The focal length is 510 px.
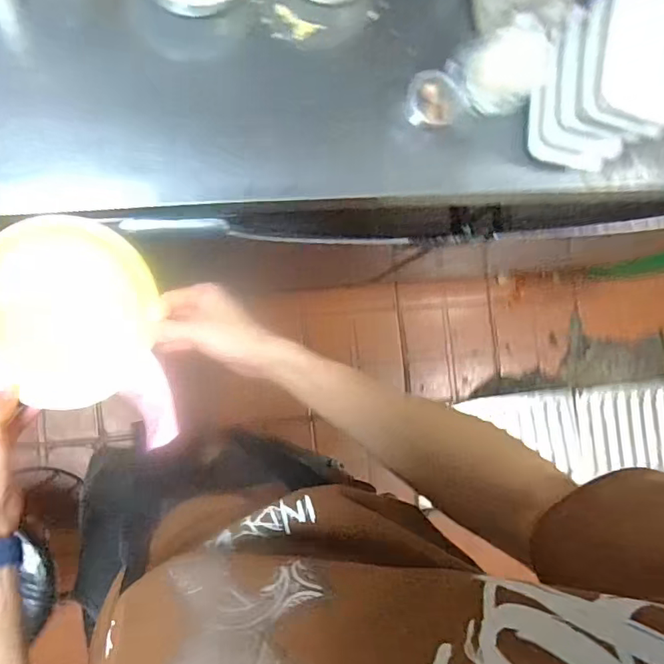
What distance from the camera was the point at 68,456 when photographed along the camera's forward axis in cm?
127.1

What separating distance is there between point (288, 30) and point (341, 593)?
2.328 feet

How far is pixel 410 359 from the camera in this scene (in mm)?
1599

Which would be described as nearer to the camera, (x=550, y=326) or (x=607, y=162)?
(x=607, y=162)

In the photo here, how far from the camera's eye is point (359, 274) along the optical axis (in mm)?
1538

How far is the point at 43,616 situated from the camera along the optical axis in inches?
32.33

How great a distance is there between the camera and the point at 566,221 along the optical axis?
37.39 inches

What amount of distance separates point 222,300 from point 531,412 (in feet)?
4.782

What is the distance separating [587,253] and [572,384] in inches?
16.39

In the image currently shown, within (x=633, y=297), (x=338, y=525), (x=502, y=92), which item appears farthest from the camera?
(x=633, y=297)

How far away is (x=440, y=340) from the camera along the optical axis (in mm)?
1620

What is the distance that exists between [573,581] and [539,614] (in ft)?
0.402

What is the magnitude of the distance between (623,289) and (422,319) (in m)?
0.569

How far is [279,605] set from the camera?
0.926 feet

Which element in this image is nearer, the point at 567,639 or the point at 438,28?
the point at 567,639

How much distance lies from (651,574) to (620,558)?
0.057 ft

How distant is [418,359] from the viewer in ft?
5.262

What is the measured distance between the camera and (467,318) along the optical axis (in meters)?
1.662

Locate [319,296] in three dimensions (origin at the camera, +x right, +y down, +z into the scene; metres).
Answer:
(-0.056, -0.096, 1.545)

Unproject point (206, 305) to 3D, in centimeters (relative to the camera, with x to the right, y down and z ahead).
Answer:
(-12.0, -2.3, 46.6)

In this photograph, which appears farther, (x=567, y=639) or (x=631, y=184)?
(x=631, y=184)

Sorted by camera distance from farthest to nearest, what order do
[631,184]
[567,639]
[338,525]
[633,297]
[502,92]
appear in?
[633,297] → [631,184] → [502,92] → [338,525] → [567,639]

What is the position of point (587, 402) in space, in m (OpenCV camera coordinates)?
(0.777, 0.240, 1.779)
